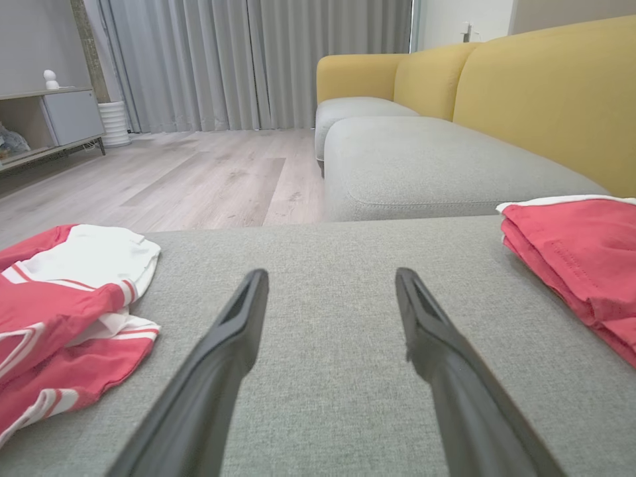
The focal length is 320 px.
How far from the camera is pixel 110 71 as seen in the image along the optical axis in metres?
3.24

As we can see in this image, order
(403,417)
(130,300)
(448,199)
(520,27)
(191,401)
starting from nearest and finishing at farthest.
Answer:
1. (191,401)
2. (403,417)
3. (130,300)
4. (448,199)
5. (520,27)

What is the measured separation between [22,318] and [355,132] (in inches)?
41.35

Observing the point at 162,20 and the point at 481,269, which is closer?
the point at 481,269

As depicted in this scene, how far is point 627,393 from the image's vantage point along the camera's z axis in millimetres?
169

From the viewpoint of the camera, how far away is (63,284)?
254mm

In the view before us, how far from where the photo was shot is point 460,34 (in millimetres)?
2098

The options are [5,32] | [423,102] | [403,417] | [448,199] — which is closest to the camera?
[403,417]

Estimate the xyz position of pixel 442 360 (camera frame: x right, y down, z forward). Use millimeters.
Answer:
(29, 28, 73)

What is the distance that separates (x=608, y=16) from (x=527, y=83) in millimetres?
412

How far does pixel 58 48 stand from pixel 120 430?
3.44 metres

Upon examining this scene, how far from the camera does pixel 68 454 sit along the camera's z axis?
16.3 cm

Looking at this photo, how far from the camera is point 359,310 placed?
0.805 ft

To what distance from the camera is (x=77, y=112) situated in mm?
2274

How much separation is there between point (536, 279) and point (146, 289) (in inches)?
13.51

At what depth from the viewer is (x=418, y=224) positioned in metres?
0.40

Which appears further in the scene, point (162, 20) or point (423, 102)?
point (162, 20)

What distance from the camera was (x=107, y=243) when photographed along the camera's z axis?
0.33 m

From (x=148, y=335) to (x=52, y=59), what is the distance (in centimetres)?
327.9

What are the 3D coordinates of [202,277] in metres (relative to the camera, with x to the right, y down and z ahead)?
(-0.108, 0.037, 0.306)

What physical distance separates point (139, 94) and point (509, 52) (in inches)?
135.92

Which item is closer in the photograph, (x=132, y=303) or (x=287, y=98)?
(x=132, y=303)

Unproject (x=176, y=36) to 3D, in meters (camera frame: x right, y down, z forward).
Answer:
(-1.345, -1.924, 3.161)
